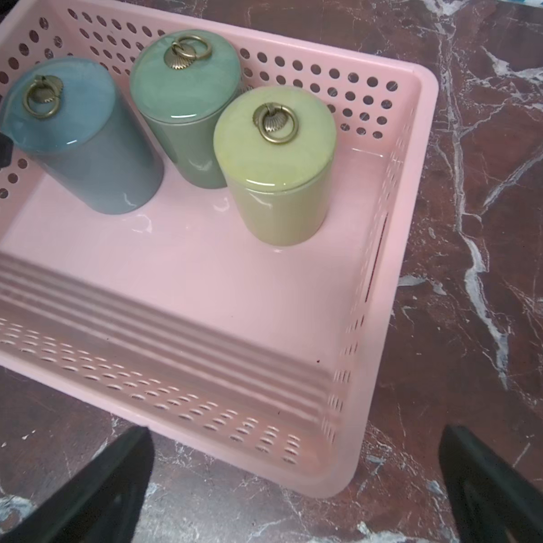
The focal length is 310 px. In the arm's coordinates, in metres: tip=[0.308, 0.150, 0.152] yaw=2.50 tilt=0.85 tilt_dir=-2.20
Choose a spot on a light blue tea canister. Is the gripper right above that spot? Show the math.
Light blue tea canister: pixel (68, 119)
Where the gripper would land: (298, 417)
Gap right in the image ≈ -0.151 m
Gap up in the image ≈ 0.168 m
Image right, in the arm's axes = (cos(yaw), sin(yaw)) = (cos(2.50), sin(2.50)) = (-0.801, 0.598)
Image up, in the arm's axes = (-sin(yaw), cos(yaw)) = (-0.598, -0.801)
Move = gap right × image right + gap up × image up = -0.151 × (-0.801, 0.598) + 0.168 × (-0.598, -0.801) = (0.020, -0.225) m
Target = tip + move = (0.308, 0.150) + (0.020, -0.225) = (0.328, -0.075) m
Distance to move = √(0.020² + (-0.225)²) = 0.226 m
Lined up (within 0.02 m)? 0.226 ≥ 0.02, so no
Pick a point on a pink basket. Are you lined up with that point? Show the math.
Pink basket: pixel (218, 336)
Where the gripper would land: (298, 417)
Gap right in the image ≈ -0.063 m
Gap up in the image ≈ 0.054 m
Image right, in the arm's axes = (cos(yaw), sin(yaw)) = (cos(2.50), sin(2.50)) = (-0.801, 0.598)
Image up, in the arm's axes = (-sin(yaw), cos(yaw)) = (-0.598, -0.801)
Move = gap right × image right + gap up × image up = -0.063 × (-0.801, 0.598) + 0.054 × (-0.598, -0.801) = (0.018, -0.081) m
Target = tip + move = (0.308, 0.150) + (0.018, -0.081) = (0.326, 0.069) m
Distance to move = √(0.018² + (-0.081)²) = 0.083 m
Lined up (within 0.02 m)? 0.083 ≥ 0.02, so no
